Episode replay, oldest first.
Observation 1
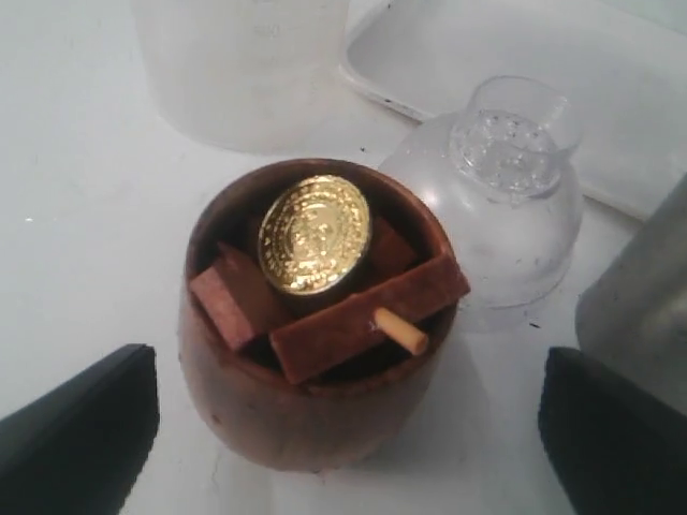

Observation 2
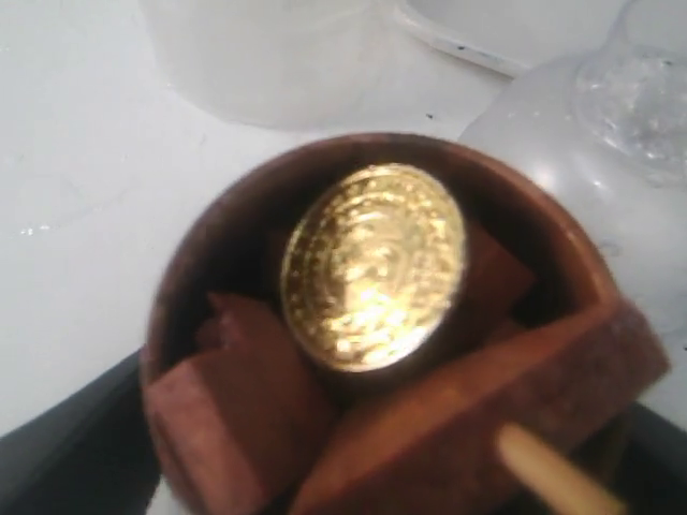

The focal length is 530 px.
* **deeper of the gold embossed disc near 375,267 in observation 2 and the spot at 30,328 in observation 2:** The spot at 30,328 in observation 2
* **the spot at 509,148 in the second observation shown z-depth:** 5 inches
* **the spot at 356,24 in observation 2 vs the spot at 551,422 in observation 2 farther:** The spot at 356,24 in observation 2
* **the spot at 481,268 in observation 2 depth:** 3 inches
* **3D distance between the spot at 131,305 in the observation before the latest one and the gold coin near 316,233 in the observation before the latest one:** 4 inches
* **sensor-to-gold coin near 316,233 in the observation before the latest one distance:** 5 inches
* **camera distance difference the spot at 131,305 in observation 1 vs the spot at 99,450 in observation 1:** 4 inches
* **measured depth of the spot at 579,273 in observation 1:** 9 inches
